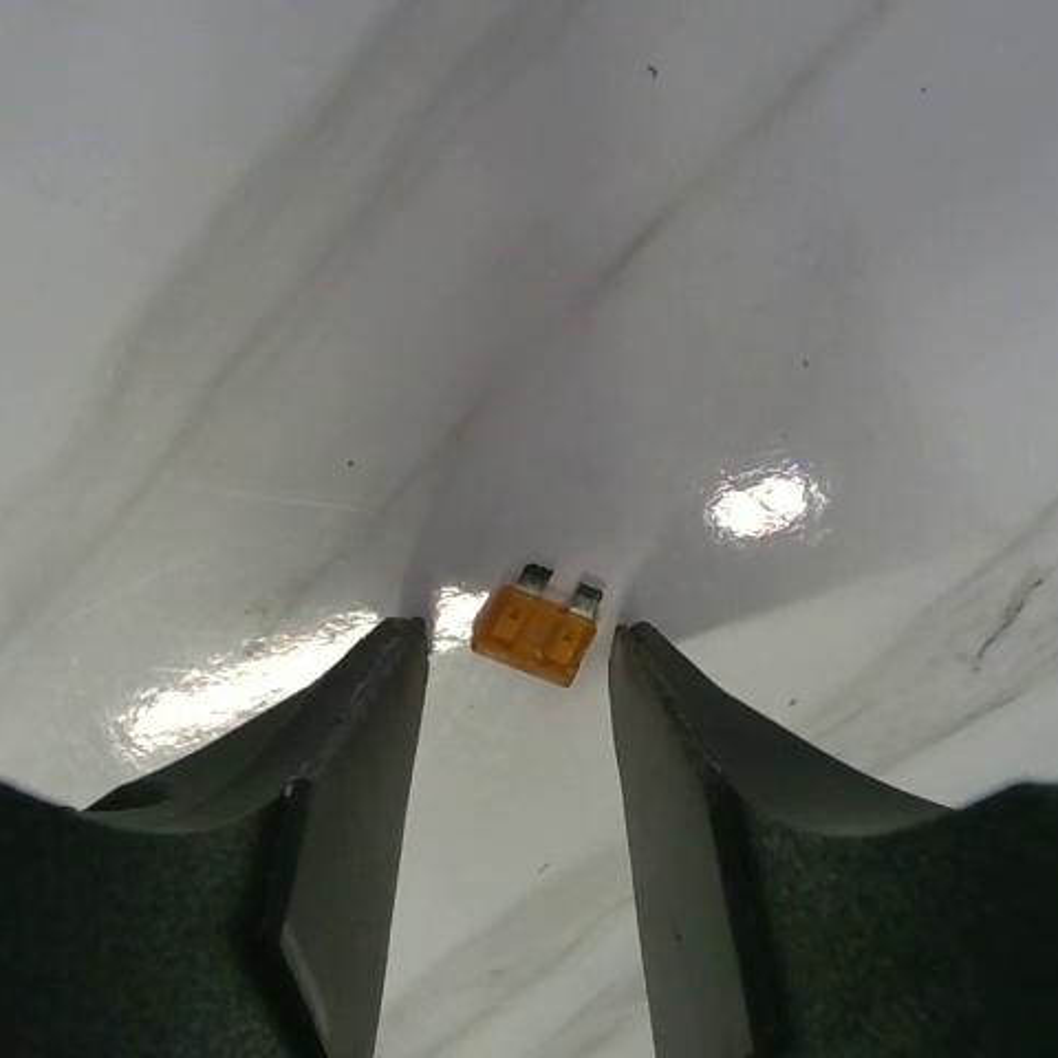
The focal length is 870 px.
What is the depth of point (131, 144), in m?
0.117
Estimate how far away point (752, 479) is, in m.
0.139
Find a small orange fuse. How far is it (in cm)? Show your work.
Pixel: (534, 633)
Edge pixels: (490, 602), (591, 641)
Size in pixels = √((591 - 490)² + (641 - 602)²) = 108 px
Actual size ≈ 1.8 cm
Depth = focal length · actual size / size in pixels = 870 · 1.8 / 108 = 14.5 cm
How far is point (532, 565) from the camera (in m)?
0.146
